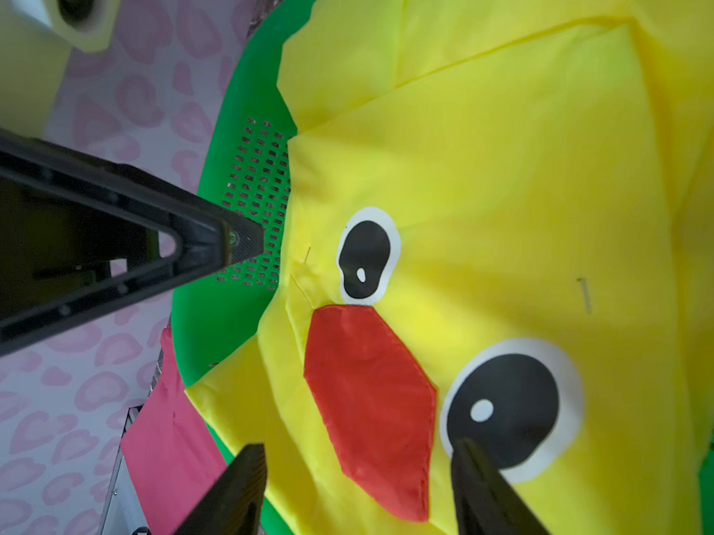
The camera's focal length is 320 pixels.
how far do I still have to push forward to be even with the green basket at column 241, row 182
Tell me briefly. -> Still 20.2 cm.
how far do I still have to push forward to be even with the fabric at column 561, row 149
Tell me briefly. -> Still 6.1 cm.
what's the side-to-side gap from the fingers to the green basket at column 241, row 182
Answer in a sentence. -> It comes to 9.3 cm left.
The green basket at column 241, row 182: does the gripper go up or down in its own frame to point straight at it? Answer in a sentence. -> You'd move up.
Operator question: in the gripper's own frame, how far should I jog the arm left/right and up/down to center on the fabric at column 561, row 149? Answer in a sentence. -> Go 7.5 cm right and 7.7 cm up.
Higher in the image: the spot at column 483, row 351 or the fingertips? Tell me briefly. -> The spot at column 483, row 351 is higher in the image.
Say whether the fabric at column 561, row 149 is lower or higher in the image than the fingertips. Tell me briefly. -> In the image, the fabric at column 561, row 149 appears higher than the fingertips.
